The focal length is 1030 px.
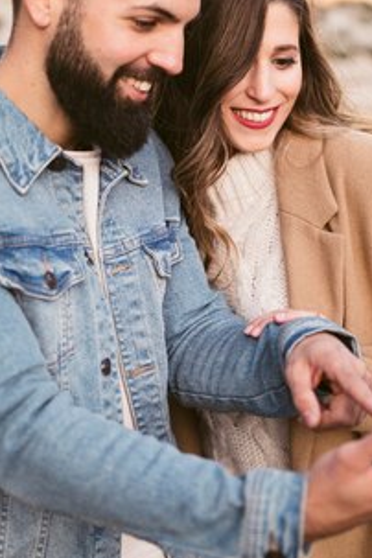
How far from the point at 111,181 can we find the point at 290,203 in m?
0.51

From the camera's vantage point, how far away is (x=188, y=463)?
4.93ft

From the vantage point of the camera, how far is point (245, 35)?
2.43 meters

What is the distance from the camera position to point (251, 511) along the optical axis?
1451mm

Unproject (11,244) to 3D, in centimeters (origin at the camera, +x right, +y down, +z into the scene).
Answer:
(-30, -6, 175)

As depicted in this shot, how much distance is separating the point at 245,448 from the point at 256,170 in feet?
2.16

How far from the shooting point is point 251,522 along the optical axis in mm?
1451

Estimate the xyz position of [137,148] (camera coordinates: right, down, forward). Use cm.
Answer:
(-9, -25, 196)

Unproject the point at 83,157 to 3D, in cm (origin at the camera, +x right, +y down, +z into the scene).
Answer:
(-20, -23, 198)

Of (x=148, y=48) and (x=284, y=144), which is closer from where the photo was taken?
(x=148, y=48)

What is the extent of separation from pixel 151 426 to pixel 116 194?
458 mm

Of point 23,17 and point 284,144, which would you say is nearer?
point 23,17

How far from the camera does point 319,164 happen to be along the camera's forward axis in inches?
93.3

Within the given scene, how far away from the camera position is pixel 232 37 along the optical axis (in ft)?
7.97

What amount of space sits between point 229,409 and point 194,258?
33 centimetres

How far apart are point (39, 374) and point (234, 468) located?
91cm

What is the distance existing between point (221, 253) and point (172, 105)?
404mm

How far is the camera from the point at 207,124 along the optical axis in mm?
2447

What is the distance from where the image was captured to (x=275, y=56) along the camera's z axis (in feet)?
8.17

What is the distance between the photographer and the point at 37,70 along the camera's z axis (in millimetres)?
1889
